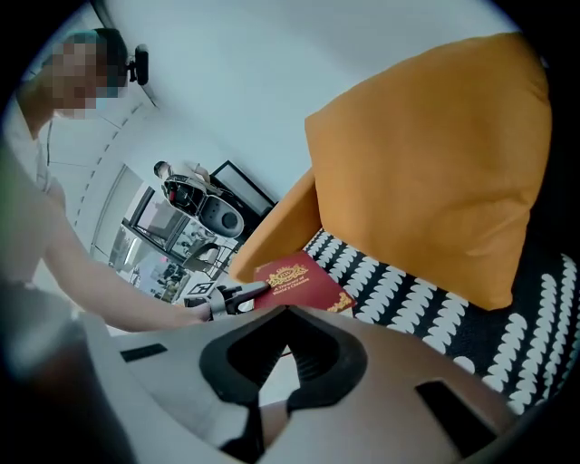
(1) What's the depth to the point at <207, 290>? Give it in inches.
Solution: 10.0 in
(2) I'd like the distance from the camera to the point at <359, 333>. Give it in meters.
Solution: 0.061 m
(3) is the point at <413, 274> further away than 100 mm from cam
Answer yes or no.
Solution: yes
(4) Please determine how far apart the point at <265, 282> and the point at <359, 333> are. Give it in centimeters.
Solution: 26.9 cm
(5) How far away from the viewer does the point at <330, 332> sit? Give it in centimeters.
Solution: 6.4 cm
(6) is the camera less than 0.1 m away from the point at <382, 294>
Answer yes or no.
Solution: no
